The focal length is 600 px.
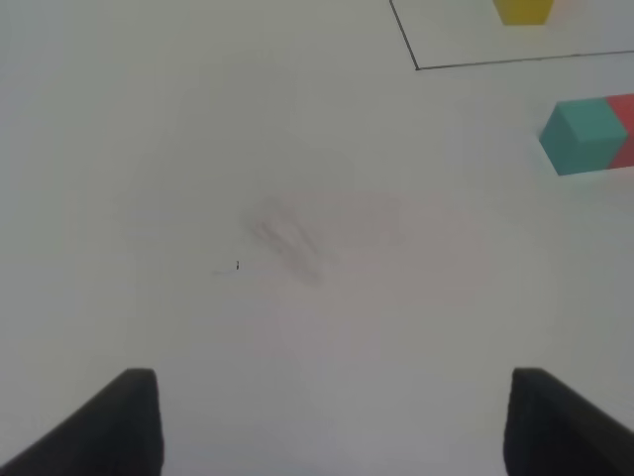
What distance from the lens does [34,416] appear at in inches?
13.45

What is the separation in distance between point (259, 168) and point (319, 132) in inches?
2.43

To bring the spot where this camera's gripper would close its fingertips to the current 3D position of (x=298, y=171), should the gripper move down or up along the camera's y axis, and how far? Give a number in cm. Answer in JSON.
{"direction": "up", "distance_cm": 8.4}

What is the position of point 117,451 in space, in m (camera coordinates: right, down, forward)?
(-0.031, 0.031, 0.090)

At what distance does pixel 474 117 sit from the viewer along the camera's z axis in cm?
50.4

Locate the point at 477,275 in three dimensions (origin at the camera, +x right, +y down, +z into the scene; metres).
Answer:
(0.107, 0.023, 0.415)

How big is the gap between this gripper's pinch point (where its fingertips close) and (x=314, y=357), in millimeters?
253

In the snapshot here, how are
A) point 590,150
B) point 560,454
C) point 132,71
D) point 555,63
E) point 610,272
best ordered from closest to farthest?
1. point 560,454
2. point 610,272
3. point 590,150
4. point 132,71
5. point 555,63

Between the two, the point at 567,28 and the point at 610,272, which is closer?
the point at 610,272

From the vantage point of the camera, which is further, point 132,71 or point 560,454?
point 132,71

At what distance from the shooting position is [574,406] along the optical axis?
0.101 m

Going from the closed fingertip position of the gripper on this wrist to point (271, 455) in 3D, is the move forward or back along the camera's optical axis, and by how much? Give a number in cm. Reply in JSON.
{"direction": "forward", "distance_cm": 21.5}

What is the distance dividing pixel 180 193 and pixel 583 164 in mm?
308

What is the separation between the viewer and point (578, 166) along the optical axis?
0.470 meters

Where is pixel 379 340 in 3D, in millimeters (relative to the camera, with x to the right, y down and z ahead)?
(36, 63, 382)

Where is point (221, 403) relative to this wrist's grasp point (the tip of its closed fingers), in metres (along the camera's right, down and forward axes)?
(-0.063, 0.064, 0.230)

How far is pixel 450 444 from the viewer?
34.8 centimetres

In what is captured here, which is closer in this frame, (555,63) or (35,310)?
(35,310)

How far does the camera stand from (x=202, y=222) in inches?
16.72

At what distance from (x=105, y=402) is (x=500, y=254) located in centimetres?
36.5

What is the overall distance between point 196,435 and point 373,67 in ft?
1.131

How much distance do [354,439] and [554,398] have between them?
259mm

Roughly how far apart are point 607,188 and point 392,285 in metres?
0.195

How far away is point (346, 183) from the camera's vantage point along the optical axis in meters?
0.454

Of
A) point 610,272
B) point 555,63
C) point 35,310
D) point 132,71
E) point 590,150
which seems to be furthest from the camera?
point 555,63

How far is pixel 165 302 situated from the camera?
387 mm

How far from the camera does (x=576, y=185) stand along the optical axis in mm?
467
